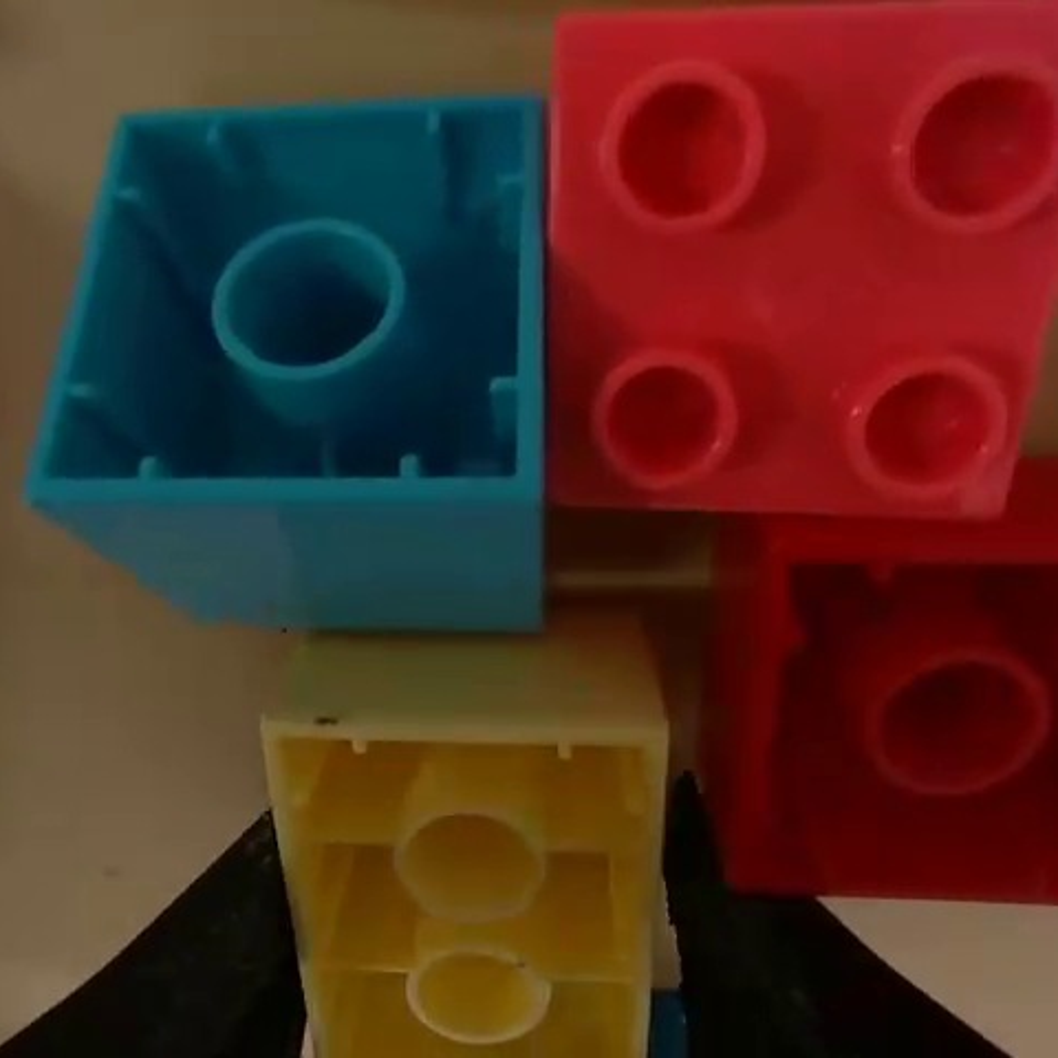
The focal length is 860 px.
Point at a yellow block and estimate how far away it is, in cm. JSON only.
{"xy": [466, 783], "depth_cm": 7.2}
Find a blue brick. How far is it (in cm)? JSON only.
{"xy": [294, 413], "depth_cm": 6.2}
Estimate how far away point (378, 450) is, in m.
0.067
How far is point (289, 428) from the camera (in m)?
0.066
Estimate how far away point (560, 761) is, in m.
0.074
